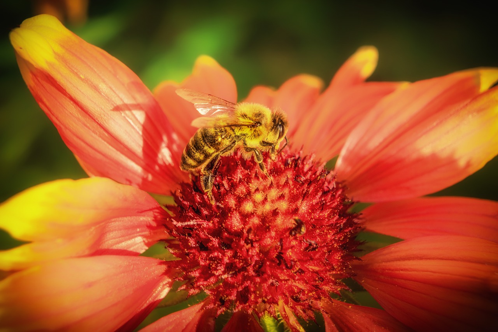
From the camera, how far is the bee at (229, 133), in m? about 0.061 m
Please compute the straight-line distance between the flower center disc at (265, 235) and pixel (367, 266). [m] about 0.015 m
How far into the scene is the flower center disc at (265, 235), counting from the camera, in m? about 0.056 m
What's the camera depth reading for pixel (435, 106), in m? about 0.062 m
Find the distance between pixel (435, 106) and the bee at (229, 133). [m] about 0.026 m
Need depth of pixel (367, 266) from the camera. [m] about 0.061 m
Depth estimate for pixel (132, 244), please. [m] about 0.059 m
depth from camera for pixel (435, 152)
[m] about 0.062 m
